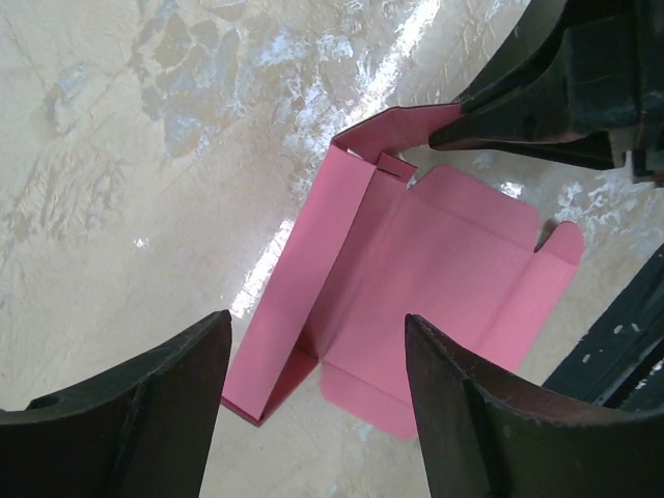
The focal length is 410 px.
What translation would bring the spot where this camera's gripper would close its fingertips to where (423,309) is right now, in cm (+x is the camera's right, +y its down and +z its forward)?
(5.9, 1.0, 9.2)

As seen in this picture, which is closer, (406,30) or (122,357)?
(406,30)

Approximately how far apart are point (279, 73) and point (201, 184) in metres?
0.08

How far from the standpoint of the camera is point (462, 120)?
0.17 meters

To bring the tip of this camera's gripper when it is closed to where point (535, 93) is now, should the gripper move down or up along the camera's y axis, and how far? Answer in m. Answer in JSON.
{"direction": "up", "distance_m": 0.072}

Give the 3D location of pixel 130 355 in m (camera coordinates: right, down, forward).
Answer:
(-0.143, 0.071, 0.275)

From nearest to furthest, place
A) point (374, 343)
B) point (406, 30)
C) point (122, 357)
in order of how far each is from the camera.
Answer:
point (406, 30)
point (374, 343)
point (122, 357)

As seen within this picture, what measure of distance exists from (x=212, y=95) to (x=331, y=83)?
7.2 centimetres

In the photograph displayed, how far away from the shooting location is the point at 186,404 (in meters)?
0.10

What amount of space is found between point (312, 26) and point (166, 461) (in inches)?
8.68

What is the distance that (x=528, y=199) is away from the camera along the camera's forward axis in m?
0.23

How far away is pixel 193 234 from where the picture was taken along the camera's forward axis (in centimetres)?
25.4

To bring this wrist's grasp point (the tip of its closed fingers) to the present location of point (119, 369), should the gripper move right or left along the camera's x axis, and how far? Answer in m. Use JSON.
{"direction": "left", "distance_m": 0.040}

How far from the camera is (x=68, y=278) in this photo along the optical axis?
27.1 cm

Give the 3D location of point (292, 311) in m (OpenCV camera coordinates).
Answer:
(-0.019, 0.025, 0.168)

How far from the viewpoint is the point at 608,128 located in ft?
0.28

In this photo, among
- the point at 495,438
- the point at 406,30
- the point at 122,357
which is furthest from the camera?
the point at 122,357

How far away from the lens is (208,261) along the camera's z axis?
0.841 ft

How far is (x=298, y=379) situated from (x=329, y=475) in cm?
9.0

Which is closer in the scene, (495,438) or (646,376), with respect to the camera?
(495,438)

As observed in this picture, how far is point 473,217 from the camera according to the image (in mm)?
227

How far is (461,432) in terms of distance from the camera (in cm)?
8.1

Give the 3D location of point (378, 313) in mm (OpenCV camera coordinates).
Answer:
(24, 37, 245)

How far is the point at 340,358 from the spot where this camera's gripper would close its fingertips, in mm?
114

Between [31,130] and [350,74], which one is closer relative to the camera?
[350,74]

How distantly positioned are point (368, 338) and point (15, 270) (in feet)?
0.81

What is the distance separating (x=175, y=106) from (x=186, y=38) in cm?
3.9
